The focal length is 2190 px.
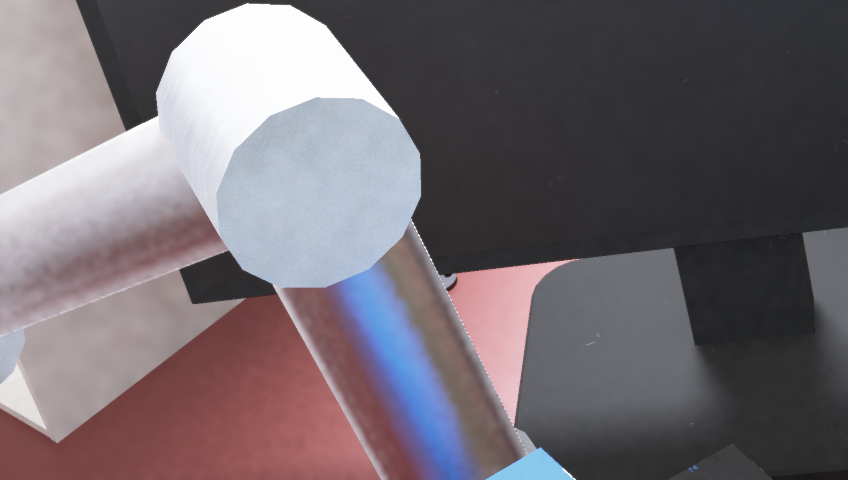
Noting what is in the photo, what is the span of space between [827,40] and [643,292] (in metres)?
0.201

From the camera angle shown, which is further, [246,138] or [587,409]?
[587,409]

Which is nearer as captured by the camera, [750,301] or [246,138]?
[246,138]

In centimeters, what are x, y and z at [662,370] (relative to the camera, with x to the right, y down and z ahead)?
(10.9, 6.0, 100.5)

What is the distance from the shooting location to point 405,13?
0.913 meters

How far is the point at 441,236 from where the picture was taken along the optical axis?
38.61 inches

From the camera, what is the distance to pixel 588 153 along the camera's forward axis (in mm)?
944

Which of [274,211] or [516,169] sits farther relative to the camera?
[516,169]

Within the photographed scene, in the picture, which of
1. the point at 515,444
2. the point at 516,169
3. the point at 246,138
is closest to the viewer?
the point at 246,138

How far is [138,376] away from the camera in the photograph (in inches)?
43.78

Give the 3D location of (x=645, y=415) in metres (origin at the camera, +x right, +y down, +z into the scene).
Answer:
(0.099, 0.079, 0.983)

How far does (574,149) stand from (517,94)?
0.119 ft

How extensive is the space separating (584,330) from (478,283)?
86mm

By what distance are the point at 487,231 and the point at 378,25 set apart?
0.114 metres

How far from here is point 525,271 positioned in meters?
1.108

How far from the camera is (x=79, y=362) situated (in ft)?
3.552

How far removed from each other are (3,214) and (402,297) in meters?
0.174

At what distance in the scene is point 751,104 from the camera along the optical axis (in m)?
0.918

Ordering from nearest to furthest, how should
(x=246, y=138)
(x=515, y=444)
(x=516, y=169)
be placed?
1. (x=246, y=138)
2. (x=515, y=444)
3. (x=516, y=169)

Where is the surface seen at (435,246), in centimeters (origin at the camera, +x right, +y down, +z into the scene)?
(0.5, 0.3, 98.5)

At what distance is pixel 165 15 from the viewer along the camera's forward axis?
928 millimetres

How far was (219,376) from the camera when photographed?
3.607 ft

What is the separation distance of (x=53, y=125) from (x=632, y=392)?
298 mm
